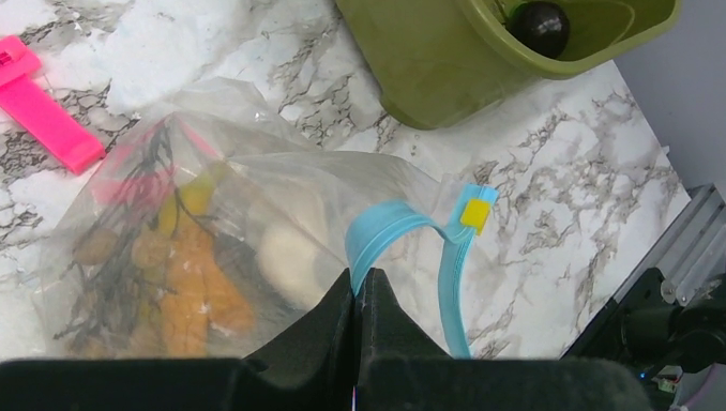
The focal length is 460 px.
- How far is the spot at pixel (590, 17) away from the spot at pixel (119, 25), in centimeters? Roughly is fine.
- 44 cm or so.
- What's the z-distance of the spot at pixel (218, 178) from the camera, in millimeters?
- 306 mm, roughly.
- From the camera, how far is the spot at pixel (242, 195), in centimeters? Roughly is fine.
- Looks like 30 cm.
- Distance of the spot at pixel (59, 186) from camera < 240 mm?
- no
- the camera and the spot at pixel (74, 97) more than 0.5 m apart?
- no
